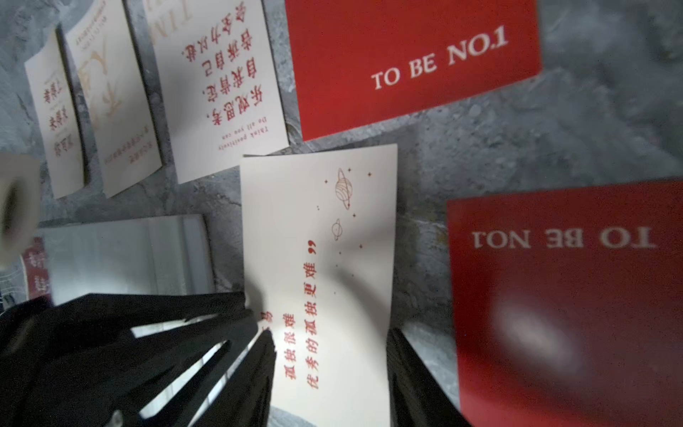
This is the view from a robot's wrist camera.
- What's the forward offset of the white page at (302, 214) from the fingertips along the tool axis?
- About 51 mm.
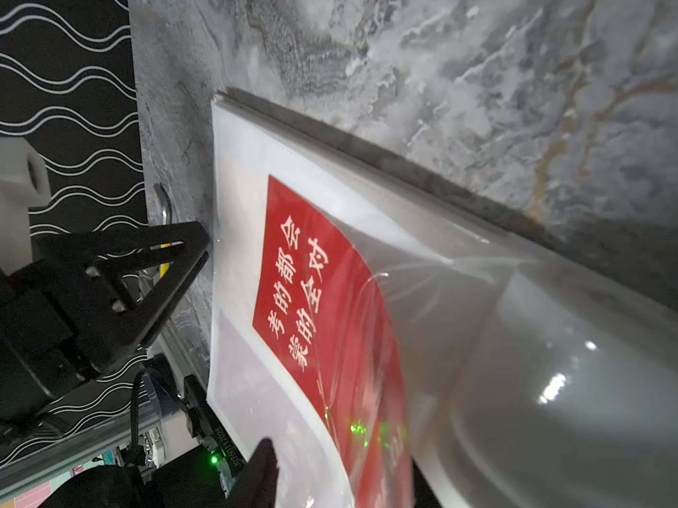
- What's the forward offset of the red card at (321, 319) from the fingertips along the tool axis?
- About 55 mm.
